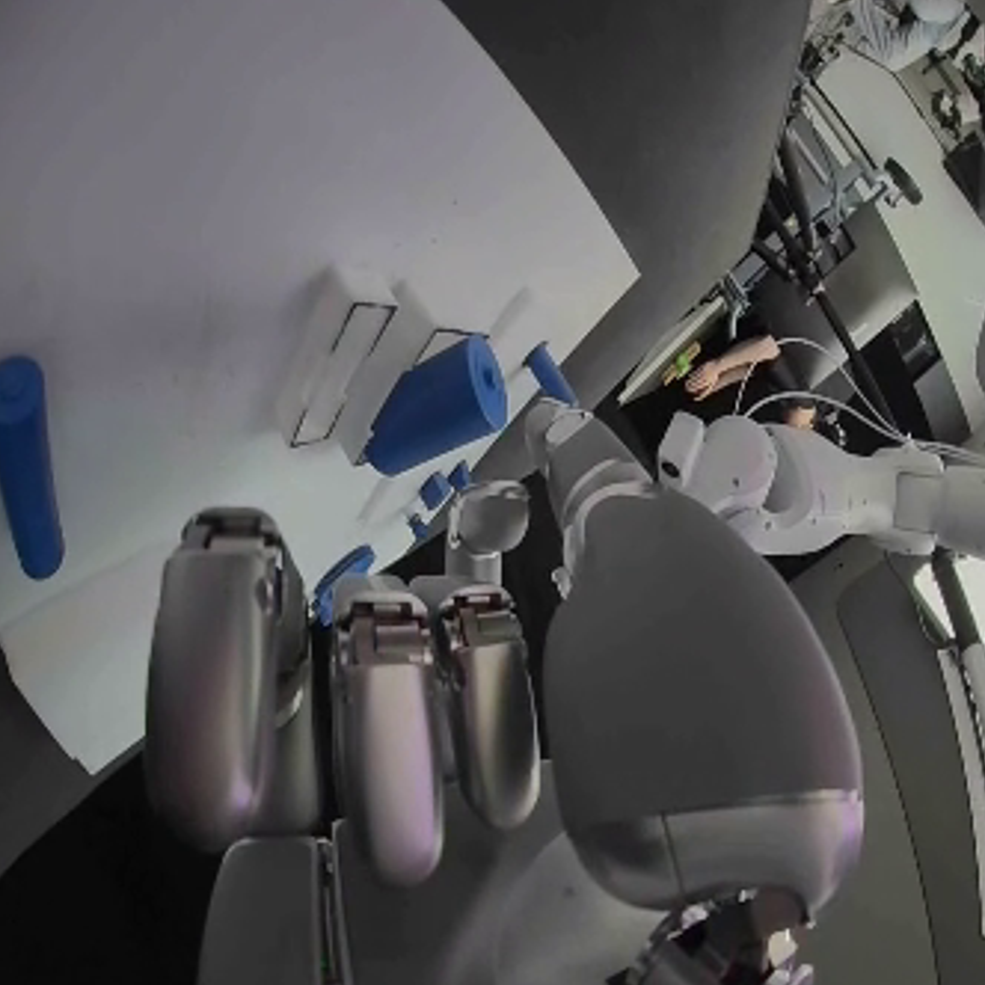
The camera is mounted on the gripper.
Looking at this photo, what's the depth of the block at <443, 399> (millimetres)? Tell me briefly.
The distance from the camera to the block at <443, 399> is 144 mm.

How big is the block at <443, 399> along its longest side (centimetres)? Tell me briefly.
The length of the block at <443, 399> is about 5.7 cm.

